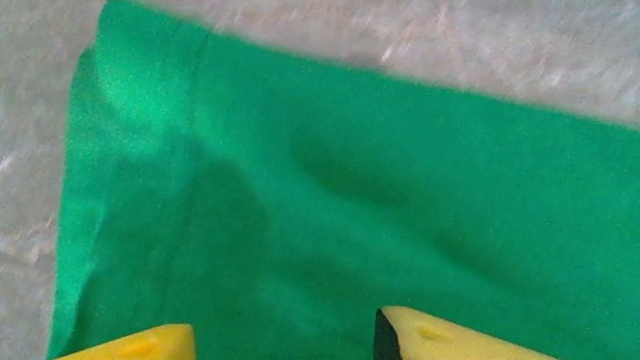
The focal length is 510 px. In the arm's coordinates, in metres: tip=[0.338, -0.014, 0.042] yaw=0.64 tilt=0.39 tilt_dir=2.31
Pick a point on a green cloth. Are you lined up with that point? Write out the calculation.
Green cloth: pixel (262, 195)
Where the gripper would land: (288, 293)
Gap right in the picture ~ -0.005 m
Gap up in the picture ~ 0.023 m
Picture right, in the arm's axes = (cos(yaw), sin(yaw)) = (cos(0.64), sin(0.64)) = (0.802, 0.597)
Picture up, in the arm's axes = (-sin(yaw), cos(yaw)) = (-0.597, 0.802)
Move = gap right * picture right + gap up * picture up = -0.005 * (0.802, 0.597) + 0.023 * (-0.597, 0.802) = (-0.018, 0.015) m
Target = tip + move = (0.338, -0.014) + (-0.018, 0.015) = (0.320, 0.001) m
Length of the move = sqrt((-0.018)**2 + 0.015**2) = 0.023 m
Lined up (within 0.02 m)? 0.023 >= 0.02, so no
